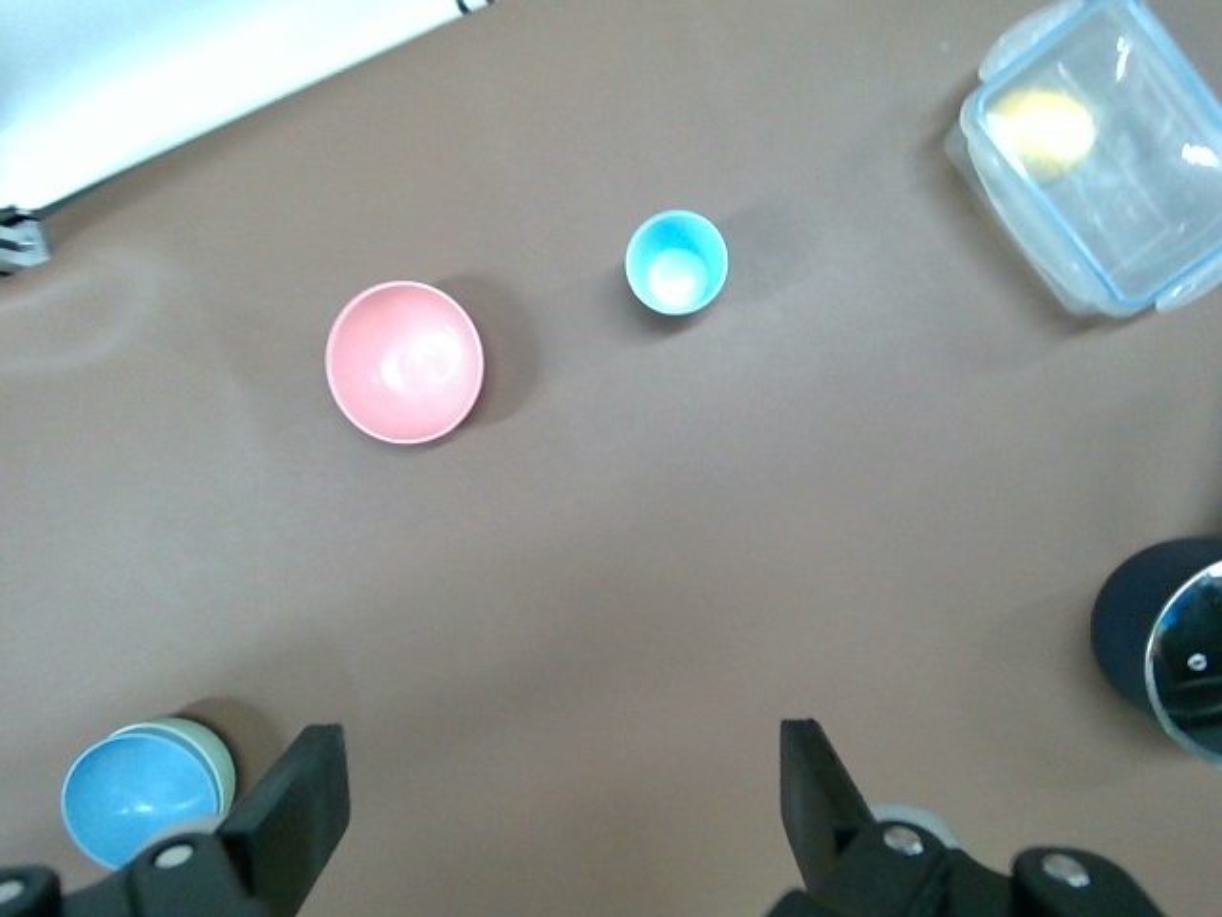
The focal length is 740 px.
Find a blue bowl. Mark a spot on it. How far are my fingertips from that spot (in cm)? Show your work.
Where the fingertips would meet: at (567, 730), depth ≈ 16.4 cm
Blue bowl: at (138, 784), depth ≈ 66.7 cm
Forward = object depth - fingertip depth = 66.7 - 16.4 = 50.3 cm
Right of the fingertips ≈ -42.5 cm
Down from the fingertips ≈ 23.5 cm
Straight-line distance = √(forward² + right² + down²) = √(50.3² + (-42.5)² + 23.5²) = 69.9 cm
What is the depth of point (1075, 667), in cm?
63.0
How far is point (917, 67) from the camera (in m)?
0.599
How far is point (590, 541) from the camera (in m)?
0.663
